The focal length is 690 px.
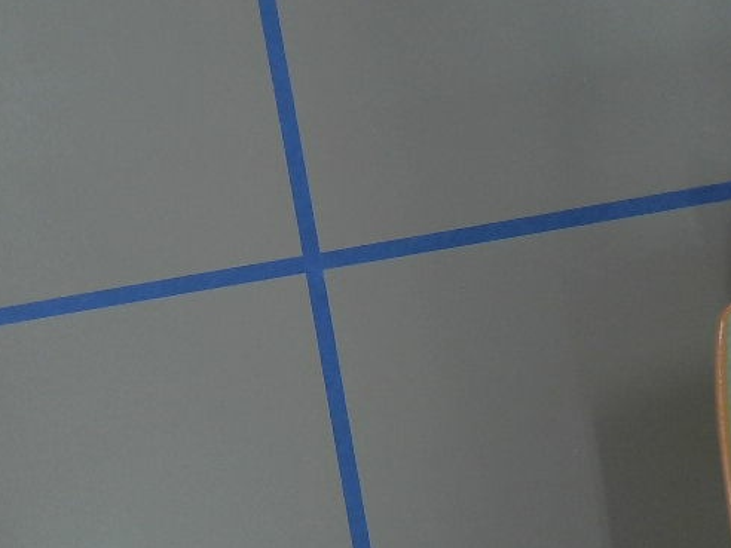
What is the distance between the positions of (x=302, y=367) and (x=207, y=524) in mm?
106

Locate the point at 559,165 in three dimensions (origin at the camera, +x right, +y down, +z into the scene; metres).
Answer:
(0.108, -0.061, 0.397)

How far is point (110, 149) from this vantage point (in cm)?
39.1

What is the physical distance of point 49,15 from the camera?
0.392m

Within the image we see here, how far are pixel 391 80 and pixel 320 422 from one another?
0.650ft

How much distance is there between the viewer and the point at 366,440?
0.391 meters

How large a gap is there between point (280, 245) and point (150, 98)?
0.113 m

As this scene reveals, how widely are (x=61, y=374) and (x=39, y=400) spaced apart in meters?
0.020

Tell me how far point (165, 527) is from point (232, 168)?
210mm

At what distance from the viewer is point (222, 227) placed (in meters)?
0.392

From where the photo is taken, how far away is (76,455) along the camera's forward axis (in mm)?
386

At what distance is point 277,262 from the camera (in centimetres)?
39.2

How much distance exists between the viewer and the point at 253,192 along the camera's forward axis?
0.392 m

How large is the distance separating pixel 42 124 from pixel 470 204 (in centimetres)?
25.0

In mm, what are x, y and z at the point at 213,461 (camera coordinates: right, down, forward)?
(-87, 107, 388)

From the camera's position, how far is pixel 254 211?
15.44 inches

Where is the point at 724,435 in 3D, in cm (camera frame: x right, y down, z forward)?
(16.9, 7.6, 33.3)

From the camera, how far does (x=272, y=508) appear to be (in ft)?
1.273
